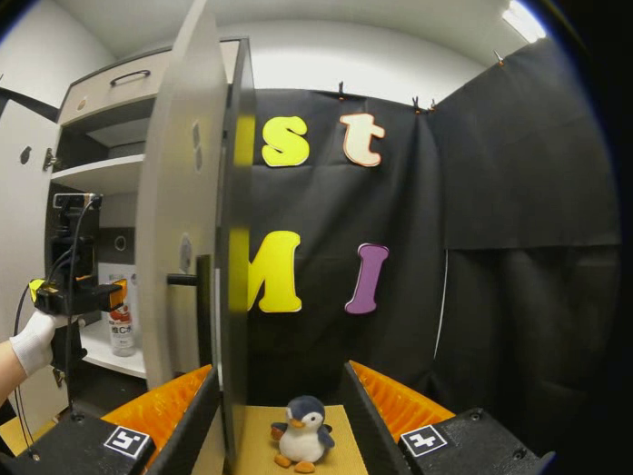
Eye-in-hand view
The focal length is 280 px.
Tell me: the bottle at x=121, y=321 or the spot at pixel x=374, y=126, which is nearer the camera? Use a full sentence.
Looking at the bottle at x=121, y=321 and the spot at pixel x=374, y=126, what sits nearer the lens is the bottle at x=121, y=321.
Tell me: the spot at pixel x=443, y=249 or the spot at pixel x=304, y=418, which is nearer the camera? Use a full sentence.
Looking at the spot at pixel x=443, y=249 and the spot at pixel x=304, y=418, what sits nearer the lens is the spot at pixel x=304, y=418.
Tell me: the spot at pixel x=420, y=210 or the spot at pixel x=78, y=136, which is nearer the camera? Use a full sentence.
Looking at the spot at pixel x=420, y=210 and the spot at pixel x=78, y=136, what sits nearer the lens is the spot at pixel x=78, y=136.
